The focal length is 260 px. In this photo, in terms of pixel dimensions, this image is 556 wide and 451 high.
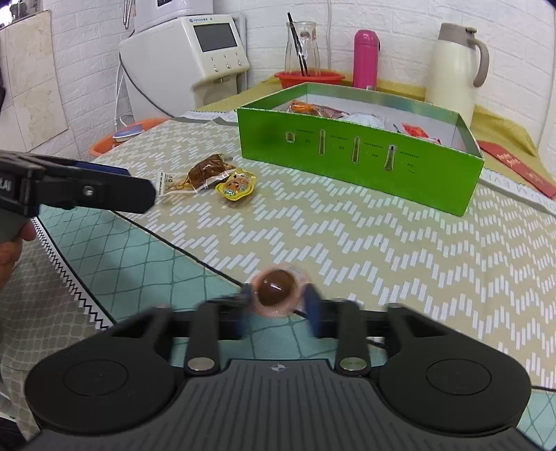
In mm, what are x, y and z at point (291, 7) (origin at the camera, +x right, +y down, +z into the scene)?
(35, -659, 575)

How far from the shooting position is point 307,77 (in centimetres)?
53.4

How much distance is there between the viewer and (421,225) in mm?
218

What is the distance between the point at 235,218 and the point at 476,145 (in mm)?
262

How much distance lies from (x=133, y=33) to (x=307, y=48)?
0.711 metres

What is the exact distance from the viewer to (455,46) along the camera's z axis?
364mm

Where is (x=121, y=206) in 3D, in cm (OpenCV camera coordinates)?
(-8.2, -1.0, 11.6)

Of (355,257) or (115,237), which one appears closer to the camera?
(355,257)

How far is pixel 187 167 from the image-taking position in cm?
32.2

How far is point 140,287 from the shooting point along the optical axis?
177mm

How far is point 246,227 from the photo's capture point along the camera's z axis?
0.226 meters

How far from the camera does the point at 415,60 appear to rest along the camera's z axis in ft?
1.691

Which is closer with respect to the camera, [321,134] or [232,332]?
[232,332]

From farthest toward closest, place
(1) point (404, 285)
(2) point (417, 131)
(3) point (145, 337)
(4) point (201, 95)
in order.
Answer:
(4) point (201, 95), (2) point (417, 131), (1) point (404, 285), (3) point (145, 337)

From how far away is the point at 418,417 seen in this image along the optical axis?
35 millimetres

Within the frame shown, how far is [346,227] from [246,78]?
80.0cm

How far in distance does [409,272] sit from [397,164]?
0.110m

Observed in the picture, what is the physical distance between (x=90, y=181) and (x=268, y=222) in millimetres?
155

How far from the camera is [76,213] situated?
0.259 m

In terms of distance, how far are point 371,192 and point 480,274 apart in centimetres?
14.0

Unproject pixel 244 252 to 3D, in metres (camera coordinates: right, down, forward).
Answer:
(-0.028, 0.021, 0.203)

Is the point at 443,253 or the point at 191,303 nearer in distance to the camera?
the point at 191,303

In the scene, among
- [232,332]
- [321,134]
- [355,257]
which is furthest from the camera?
[321,134]
